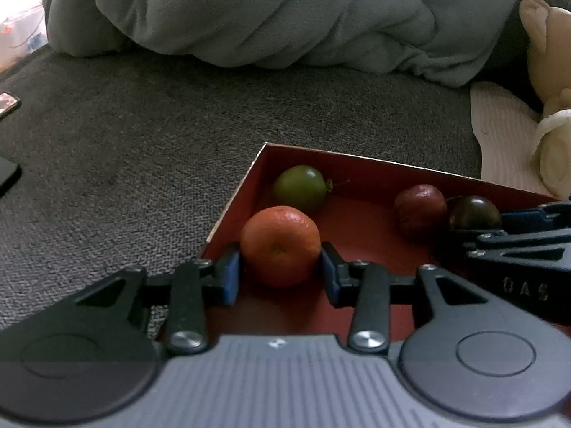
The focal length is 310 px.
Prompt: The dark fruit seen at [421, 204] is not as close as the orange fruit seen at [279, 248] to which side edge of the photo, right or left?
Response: left

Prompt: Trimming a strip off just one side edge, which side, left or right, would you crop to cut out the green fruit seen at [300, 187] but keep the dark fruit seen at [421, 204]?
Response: left

